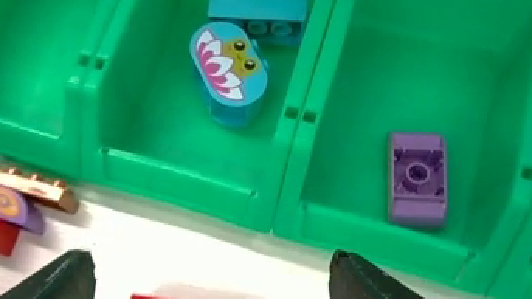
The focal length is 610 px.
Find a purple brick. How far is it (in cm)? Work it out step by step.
Pixel: (419, 164)
Endpoints: (390, 180), (445, 180)
Size in the image = 445 - 390 = 55 px
True size ≈ 3.2 cm
Distance from the camera = focal length · true size / size in the image = 610 · 3.2 / 55 = 35.5 cm
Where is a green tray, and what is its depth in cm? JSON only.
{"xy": [442, 37], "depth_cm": 40.2}
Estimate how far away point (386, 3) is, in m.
0.389
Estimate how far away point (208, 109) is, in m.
0.407
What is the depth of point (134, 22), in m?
0.357
